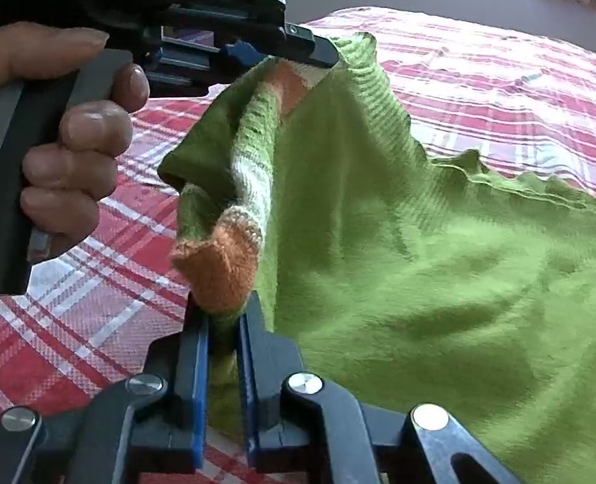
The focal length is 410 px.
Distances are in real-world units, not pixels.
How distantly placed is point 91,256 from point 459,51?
0.759m

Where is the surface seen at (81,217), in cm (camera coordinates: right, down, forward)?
(-6.8, -0.7, 11.6)

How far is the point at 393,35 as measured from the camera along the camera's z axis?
800 millimetres

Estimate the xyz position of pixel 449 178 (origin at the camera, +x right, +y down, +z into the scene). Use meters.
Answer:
(0.113, -0.043, 0.286)

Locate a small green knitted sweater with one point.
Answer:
[445, 270]

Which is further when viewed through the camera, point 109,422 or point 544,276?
point 544,276

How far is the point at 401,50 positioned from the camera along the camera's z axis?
0.688 m

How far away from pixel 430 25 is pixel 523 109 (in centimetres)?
62.6

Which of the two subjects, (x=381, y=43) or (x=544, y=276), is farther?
(x=381, y=43)

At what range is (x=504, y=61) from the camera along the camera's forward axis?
0.657 meters

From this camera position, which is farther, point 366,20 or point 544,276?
point 366,20

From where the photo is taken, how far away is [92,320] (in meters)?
0.207

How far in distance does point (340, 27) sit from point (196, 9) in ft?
2.817

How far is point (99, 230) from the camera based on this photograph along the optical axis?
268 mm

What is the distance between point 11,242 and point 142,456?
0.252 ft

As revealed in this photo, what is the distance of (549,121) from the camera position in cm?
42.9

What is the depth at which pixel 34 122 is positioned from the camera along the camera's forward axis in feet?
0.334

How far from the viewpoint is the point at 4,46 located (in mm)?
85
